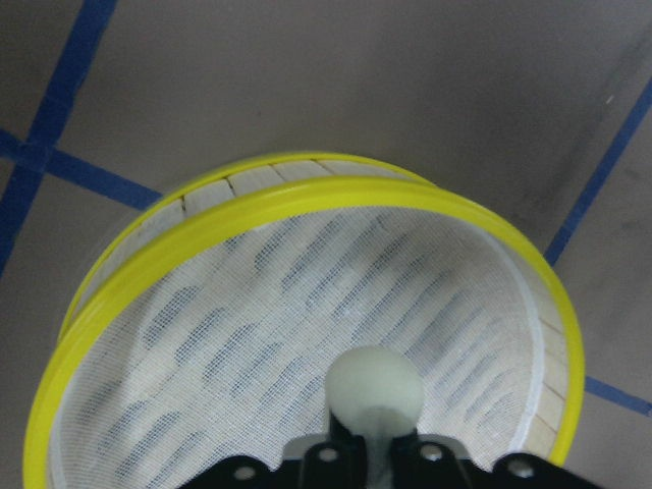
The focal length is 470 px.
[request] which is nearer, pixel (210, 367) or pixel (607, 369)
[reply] pixel (210, 367)
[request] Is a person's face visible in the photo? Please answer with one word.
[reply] No
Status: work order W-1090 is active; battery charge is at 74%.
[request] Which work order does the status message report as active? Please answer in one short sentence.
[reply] The active work order is W-1090.
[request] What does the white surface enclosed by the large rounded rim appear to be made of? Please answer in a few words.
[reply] Mesh fabric
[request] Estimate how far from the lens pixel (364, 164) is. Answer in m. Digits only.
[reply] 0.207
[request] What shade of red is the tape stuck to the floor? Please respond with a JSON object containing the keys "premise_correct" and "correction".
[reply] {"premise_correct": false, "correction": "The tape on the floor is blue, not red."}
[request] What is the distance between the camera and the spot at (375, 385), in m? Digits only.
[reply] 0.138
